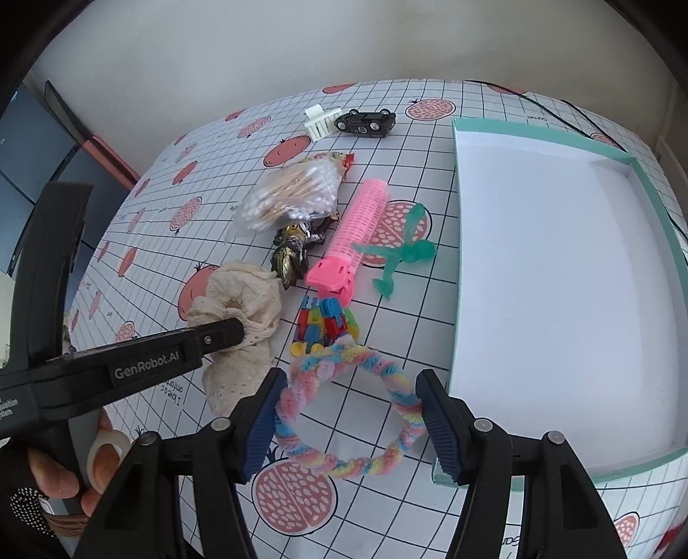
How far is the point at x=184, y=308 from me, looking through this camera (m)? 0.250m.
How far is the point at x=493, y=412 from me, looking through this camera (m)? 0.131m.
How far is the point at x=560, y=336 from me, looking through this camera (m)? 0.132m.
